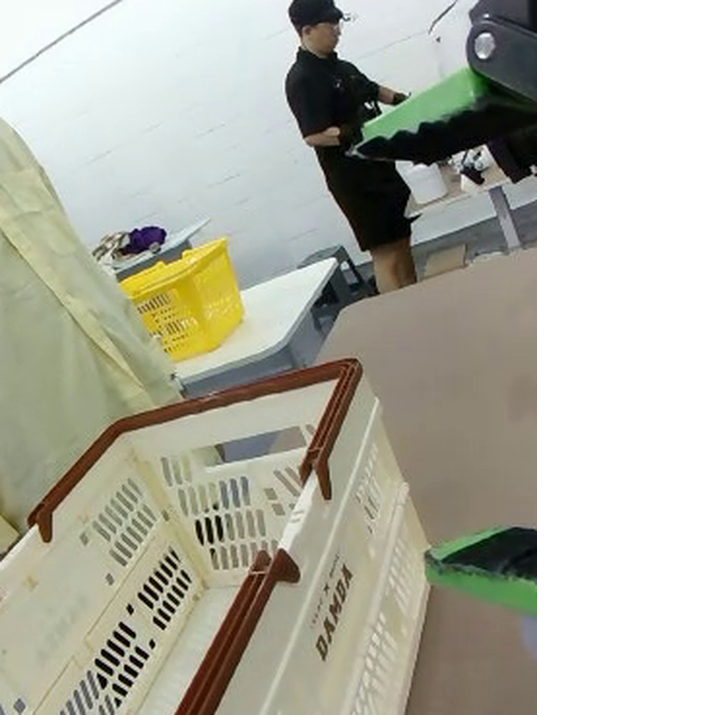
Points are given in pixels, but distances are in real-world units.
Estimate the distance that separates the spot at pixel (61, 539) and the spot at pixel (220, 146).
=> The real-world distance between the spot at pixel (61, 539) and the spot at pixel (220, 146) is approximately 423 centimeters.
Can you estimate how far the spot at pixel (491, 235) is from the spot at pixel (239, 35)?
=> The spot at pixel (239, 35) and the spot at pixel (491, 235) sit about 196 centimeters from each other.
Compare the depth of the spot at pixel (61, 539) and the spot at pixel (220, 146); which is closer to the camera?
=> Looking at the spot at pixel (61, 539) and the spot at pixel (220, 146), what sits nearer the lens is the spot at pixel (61, 539).
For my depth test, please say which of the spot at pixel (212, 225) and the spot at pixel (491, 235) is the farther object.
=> Seen from the camera, of the spot at pixel (212, 225) and the spot at pixel (491, 235) the further one is the spot at pixel (212, 225).
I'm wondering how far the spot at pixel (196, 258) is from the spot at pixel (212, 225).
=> The Euclidean distance from the spot at pixel (212, 225) to the spot at pixel (196, 258) measures 326 centimeters.
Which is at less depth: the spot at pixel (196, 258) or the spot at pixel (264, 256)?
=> Checking the spot at pixel (196, 258) against the spot at pixel (264, 256), the one with less depth is the spot at pixel (196, 258).
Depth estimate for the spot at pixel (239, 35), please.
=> The distance from the camera to the spot at pixel (239, 35) is 410 centimeters.
